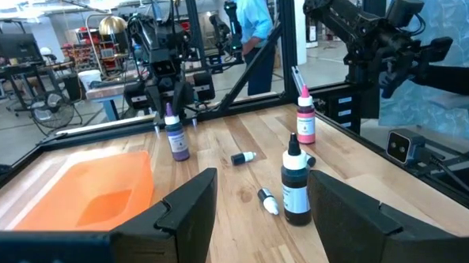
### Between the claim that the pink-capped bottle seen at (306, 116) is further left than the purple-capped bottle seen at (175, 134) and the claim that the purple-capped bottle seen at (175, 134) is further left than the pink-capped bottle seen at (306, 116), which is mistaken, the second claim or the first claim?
the first claim

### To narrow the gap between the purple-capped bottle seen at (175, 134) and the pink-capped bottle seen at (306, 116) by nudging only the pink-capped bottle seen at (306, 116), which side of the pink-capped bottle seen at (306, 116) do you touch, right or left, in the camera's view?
right

